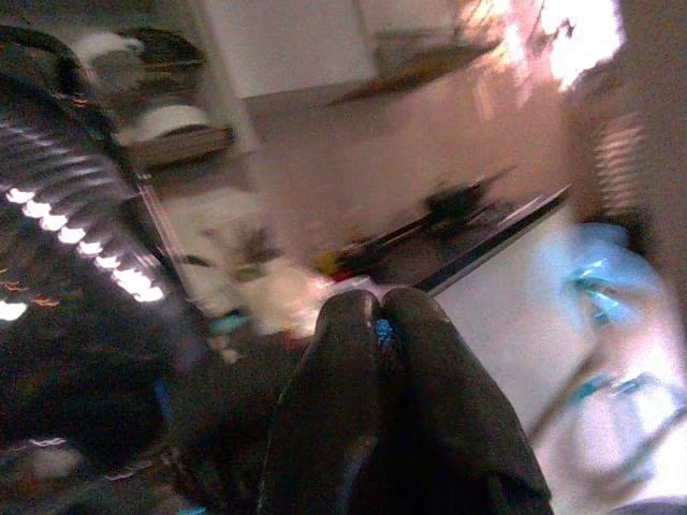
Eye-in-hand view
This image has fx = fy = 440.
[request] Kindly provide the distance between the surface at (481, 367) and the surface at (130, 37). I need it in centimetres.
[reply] 99.7
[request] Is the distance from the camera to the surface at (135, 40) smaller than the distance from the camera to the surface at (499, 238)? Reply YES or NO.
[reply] YES.
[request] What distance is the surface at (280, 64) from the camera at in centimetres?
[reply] 89.6
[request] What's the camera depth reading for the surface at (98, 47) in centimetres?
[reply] 81.0
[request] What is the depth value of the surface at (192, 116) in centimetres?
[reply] 86.2
